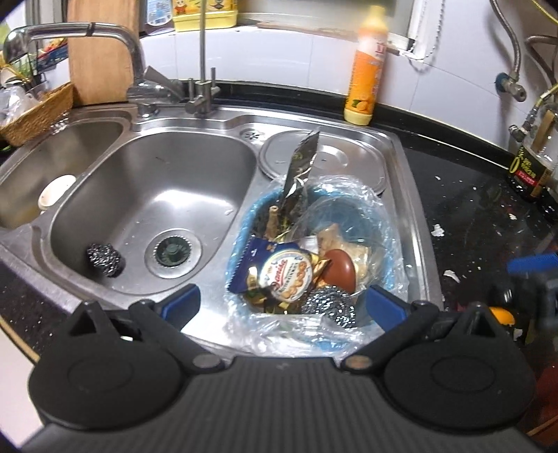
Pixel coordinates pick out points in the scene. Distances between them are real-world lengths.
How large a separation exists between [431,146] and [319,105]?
253mm

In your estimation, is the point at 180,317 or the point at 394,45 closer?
the point at 180,317

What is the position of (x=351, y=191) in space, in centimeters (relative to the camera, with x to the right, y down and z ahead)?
(8.9, -3.9, 31.9)

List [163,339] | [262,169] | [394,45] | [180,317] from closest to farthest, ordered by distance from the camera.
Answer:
[163,339], [180,317], [262,169], [394,45]

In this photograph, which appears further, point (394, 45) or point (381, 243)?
point (394, 45)

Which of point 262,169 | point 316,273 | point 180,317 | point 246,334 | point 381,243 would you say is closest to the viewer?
point 180,317

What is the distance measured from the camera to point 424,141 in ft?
1.544

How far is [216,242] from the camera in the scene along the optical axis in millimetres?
471

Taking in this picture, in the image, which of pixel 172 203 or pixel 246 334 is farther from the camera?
pixel 172 203

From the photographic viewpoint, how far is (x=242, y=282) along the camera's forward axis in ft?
0.744

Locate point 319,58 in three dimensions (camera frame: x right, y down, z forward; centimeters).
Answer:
(7.7, -33.0, 44.1)

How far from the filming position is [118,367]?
4.8 centimetres

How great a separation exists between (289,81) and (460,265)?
1.528 feet

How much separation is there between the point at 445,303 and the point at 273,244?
0.189 m

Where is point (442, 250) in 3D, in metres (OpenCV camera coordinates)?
(0.196, 0.034, 0.271)

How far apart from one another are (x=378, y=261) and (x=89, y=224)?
465 mm

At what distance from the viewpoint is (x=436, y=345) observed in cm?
5.9

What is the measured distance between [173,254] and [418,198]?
1.382 feet

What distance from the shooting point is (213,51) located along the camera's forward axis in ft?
1.520

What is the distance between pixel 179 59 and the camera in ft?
1.585

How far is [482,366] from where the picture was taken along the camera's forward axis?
45 millimetres

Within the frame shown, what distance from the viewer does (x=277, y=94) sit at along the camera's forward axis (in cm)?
50.4

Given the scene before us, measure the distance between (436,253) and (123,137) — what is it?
1.874ft
